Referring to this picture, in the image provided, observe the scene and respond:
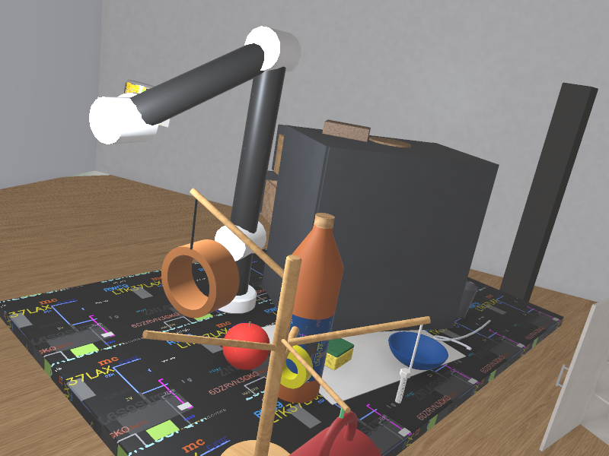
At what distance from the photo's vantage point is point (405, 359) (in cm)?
98.3

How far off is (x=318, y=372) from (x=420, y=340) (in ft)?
1.03

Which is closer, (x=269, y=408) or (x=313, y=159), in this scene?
(x=269, y=408)

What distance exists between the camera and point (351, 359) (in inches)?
39.60

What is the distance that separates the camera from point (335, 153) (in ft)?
3.12

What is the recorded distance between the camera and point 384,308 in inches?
44.02

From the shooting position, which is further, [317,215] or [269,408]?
[317,215]

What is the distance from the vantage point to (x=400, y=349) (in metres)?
1.06

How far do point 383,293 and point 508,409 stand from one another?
1.86 m

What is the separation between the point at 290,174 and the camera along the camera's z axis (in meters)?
1.11

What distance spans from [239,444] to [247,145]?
0.55 m

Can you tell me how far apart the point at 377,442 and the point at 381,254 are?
389 mm

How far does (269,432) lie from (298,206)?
502 mm

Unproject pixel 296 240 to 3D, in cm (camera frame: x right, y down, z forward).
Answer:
(-1.6, 2.6, 106.4)

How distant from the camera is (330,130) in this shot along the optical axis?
1105 millimetres

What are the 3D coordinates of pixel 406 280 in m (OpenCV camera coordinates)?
(0.220, 0.114, 1.113)

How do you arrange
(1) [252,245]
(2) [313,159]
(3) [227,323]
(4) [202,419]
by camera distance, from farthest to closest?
(3) [227,323] > (2) [313,159] > (4) [202,419] > (1) [252,245]

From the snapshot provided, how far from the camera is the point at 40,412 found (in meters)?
2.03

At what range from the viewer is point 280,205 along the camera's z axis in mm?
1163

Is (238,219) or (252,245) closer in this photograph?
(252,245)

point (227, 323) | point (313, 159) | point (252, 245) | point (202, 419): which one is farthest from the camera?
point (227, 323)

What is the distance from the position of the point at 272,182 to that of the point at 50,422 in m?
1.41

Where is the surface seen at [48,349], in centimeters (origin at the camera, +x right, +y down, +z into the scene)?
(-43.6, 20.7, 88.2)
